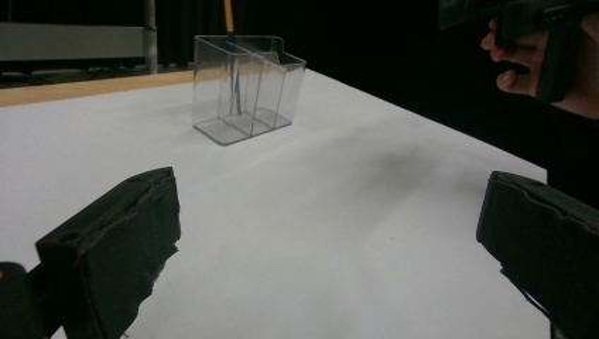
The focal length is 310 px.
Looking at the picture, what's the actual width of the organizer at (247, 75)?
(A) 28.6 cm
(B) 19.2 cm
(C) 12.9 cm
(C)
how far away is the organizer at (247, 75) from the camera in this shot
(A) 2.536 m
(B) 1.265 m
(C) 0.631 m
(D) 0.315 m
(D)
